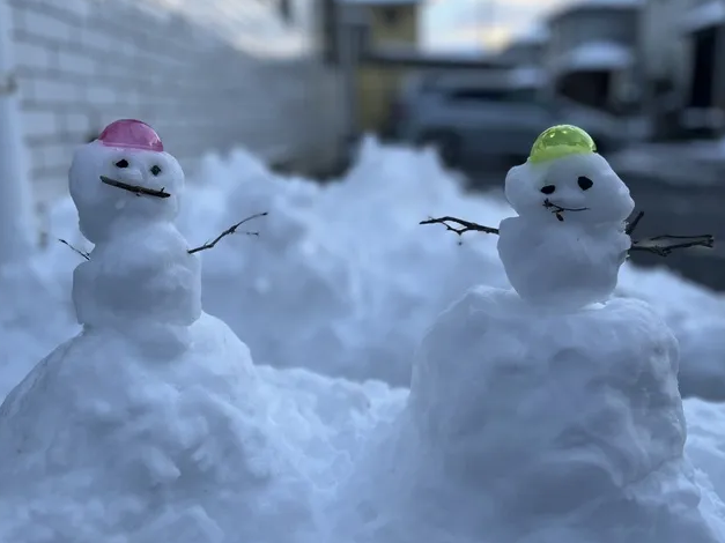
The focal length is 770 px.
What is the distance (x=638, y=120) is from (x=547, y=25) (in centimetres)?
1131

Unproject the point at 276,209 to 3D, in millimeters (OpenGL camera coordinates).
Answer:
(-394, 285, -3549)

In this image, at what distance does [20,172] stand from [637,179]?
1168cm

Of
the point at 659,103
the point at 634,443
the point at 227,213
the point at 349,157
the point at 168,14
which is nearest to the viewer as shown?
the point at 634,443

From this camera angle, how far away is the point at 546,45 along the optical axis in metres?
40.5

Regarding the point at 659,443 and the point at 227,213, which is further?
the point at 227,213

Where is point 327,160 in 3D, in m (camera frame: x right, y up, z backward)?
(-0.76, 2.45, -16.93)

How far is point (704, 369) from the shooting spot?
129 inches

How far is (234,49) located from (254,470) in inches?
374

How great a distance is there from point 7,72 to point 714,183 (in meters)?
11.9

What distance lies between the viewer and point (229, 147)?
10.1 meters

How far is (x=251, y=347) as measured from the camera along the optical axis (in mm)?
3352

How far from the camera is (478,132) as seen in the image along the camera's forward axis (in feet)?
47.2

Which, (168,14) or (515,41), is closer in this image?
(168,14)

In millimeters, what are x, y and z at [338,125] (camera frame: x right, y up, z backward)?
(-615, 3702, -19512)

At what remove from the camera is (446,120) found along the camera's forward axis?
47.5 feet

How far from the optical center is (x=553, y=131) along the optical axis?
168 centimetres

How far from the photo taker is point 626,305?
1.70 m

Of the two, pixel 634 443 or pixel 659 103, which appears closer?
pixel 634 443

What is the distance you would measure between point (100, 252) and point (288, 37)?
532 inches

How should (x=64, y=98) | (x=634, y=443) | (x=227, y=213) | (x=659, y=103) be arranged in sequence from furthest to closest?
(x=659, y=103) → (x=64, y=98) → (x=227, y=213) → (x=634, y=443)

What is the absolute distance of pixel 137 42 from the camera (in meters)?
6.73

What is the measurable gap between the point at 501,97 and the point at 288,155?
428cm
